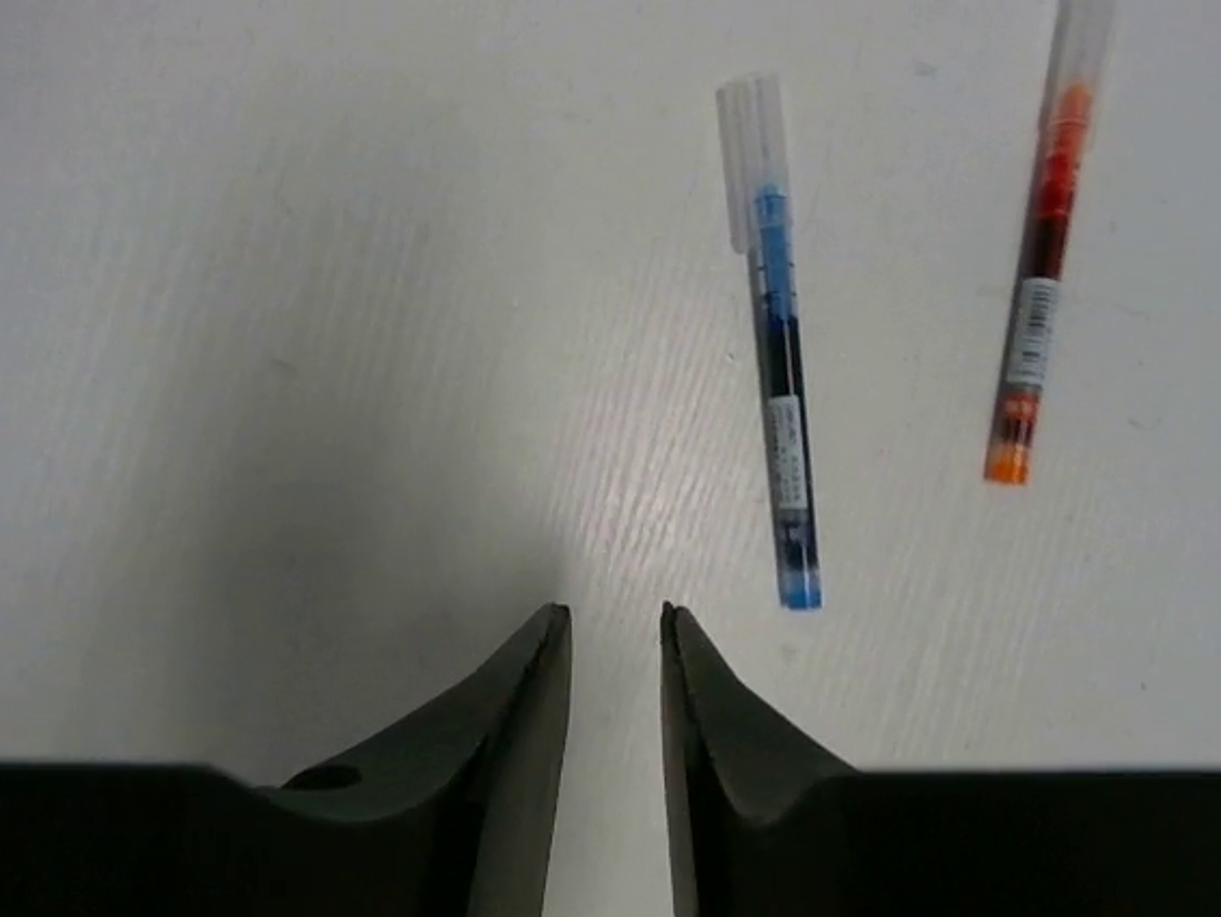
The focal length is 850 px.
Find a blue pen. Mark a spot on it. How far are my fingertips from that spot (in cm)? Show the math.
Where the fingertips would meet: pixel (614, 624), depth ≈ 14.9 cm
Blue pen: pixel (747, 102), depth ≈ 22.5 cm
Ahead = object depth - fingertip depth = 22.5 - 14.9 = 7.6 cm
Right of the fingertips ≈ 3.2 cm
Down from the fingertips ≈ -13.1 cm
Distance = √(ahead² + right² + down²) = √(7.6² + 3.2² + (-13.1)²) = 15.5 cm
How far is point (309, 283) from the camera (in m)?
0.209
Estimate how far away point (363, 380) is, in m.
0.213
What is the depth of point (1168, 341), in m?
0.253
